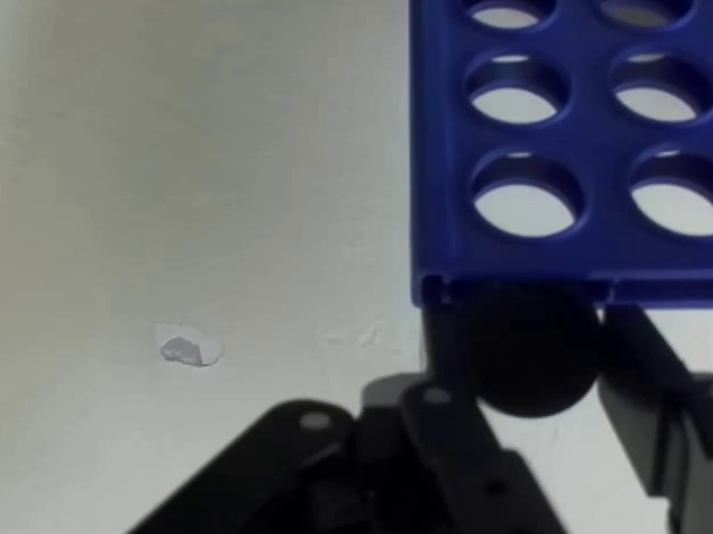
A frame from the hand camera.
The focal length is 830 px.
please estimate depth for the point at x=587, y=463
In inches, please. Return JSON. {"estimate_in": 12.7}
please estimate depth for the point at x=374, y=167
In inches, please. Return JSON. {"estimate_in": 13.2}
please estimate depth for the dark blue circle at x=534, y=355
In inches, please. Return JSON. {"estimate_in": 6.3}
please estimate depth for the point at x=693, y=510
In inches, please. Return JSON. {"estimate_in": 4.6}
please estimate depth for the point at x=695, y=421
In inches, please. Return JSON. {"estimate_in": 4.7}
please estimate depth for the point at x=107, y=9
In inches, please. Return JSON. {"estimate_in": 12.2}
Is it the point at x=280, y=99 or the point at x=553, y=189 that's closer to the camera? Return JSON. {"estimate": "point at x=553, y=189"}
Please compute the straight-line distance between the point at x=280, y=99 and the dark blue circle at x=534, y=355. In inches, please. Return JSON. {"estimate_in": 7.8}
